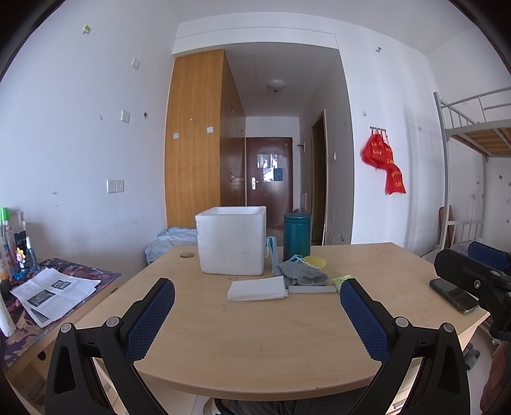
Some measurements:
Tell me the coordinates of the teal canister in the camera's frame of reference, where the axes are x right, y up, z backward, in inches.
[4.4, -0.1, -21.2]
